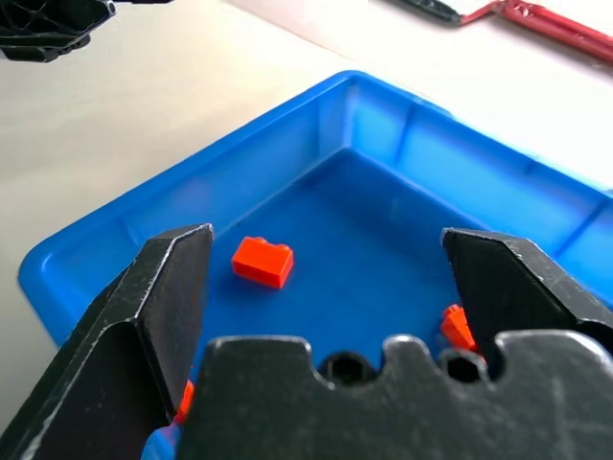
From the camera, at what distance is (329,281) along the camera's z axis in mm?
239

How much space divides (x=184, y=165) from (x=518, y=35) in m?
0.488

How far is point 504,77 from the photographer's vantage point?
1.370ft

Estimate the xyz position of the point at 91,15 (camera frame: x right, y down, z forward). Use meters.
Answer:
(-0.094, -0.096, 0.168)

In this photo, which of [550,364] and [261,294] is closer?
[550,364]

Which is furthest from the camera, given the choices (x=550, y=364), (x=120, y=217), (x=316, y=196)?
(x=316, y=196)

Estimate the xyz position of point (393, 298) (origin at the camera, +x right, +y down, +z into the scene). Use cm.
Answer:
(5.6, 4.3, 23.3)

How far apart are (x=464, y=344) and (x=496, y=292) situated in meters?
0.146

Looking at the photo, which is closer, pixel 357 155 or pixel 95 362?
pixel 95 362

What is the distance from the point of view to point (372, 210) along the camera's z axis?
277mm

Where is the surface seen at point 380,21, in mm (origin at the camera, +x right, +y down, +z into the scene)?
(107, -281, 509)

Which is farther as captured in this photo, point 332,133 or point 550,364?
point 332,133

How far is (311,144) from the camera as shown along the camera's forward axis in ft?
0.933

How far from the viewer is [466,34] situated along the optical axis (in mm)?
484

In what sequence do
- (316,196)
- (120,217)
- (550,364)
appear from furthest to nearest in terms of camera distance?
1. (316,196)
2. (120,217)
3. (550,364)

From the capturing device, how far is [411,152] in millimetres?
277

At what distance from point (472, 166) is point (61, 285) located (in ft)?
0.809

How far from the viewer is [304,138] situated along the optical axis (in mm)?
275

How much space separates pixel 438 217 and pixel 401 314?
3.36 inches

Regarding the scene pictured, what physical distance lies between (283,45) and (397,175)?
279 mm

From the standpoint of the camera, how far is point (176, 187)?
0.214m

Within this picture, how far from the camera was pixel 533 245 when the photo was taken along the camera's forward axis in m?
0.075

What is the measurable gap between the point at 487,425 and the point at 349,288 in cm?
19.3
